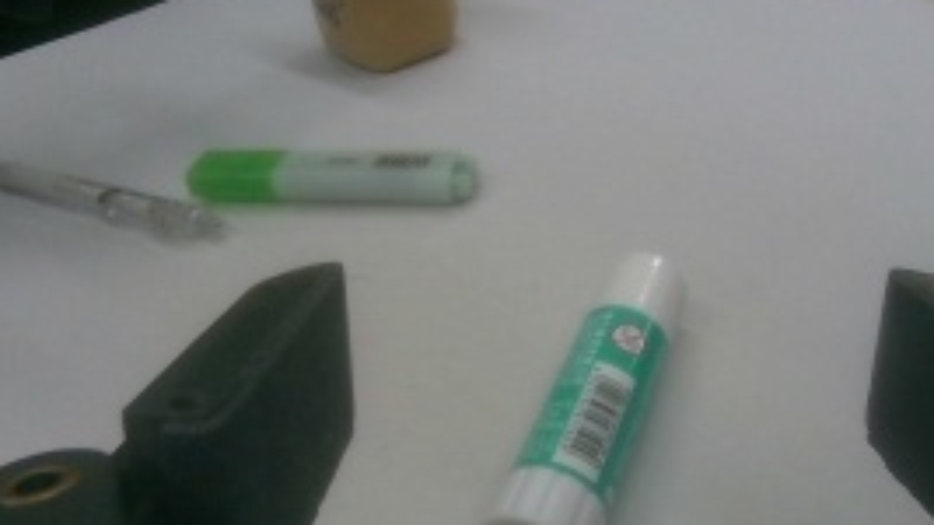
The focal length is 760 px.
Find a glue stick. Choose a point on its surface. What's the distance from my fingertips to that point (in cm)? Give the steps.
Where the fingertips would meet: at (601, 303), depth ≈ 11.2 cm
Glue stick: at (592, 414), depth ≈ 18.4 cm
Forward = object depth - fingertip depth = 18.4 - 11.2 = 7.2 cm
Right of the fingertips ≈ 0.4 cm
Down from the fingertips ≈ 3.1 cm
Distance = sqrt(forward^2 + right^2 + down^2) = sqrt(7.2^2 + 0.4^2 + 3.1^2) = 7.8 cm
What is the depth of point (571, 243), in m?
0.280
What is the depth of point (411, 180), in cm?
30.2
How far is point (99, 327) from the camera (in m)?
0.266
